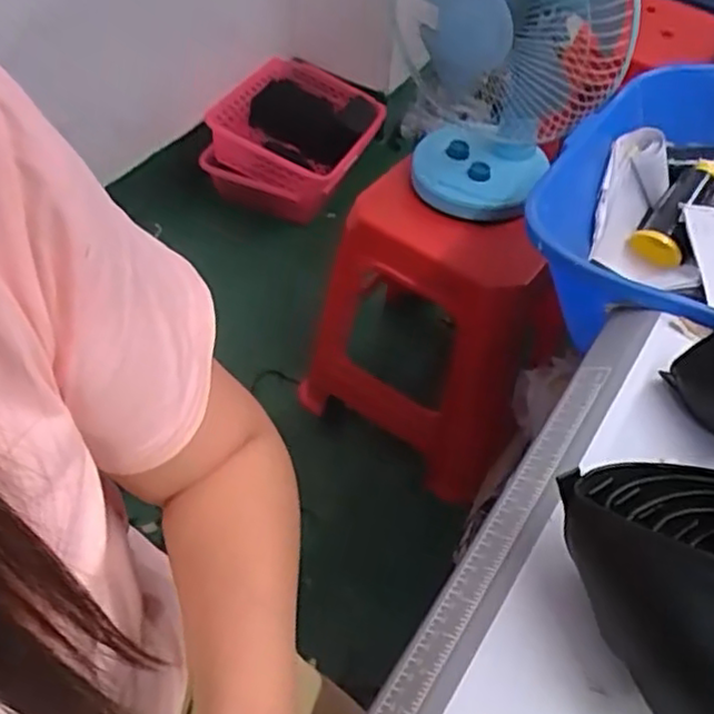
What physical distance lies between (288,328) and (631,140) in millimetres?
779

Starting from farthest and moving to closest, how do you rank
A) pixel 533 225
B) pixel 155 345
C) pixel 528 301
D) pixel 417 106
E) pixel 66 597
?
pixel 417 106, pixel 528 301, pixel 533 225, pixel 155 345, pixel 66 597

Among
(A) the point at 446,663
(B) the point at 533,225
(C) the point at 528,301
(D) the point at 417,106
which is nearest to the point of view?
(A) the point at 446,663

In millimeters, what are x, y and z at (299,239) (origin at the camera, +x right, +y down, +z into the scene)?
(-130, -266, 1654)

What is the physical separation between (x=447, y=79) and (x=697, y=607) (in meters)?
0.84

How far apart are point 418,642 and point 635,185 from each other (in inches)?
25.01

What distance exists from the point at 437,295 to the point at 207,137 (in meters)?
0.90

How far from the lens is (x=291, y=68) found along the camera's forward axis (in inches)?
71.18

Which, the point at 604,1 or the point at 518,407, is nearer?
the point at 604,1

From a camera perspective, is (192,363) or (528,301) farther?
(528,301)

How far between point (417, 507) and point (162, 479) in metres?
1.02

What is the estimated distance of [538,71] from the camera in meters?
0.87

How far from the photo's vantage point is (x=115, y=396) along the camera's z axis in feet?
1.01

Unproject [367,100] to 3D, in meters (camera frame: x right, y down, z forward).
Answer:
(0.026, -0.636, 1.809)

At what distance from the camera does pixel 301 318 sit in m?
1.41

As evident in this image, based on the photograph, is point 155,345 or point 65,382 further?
point 155,345

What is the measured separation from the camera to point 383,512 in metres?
1.38

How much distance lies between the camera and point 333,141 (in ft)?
5.81

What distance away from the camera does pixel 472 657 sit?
0.42m

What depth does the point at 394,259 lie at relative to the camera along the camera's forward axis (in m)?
1.09

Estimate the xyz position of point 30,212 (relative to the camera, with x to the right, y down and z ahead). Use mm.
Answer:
(-110, -49, 246)

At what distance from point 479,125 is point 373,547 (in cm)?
79.2

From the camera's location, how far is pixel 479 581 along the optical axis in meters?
0.46
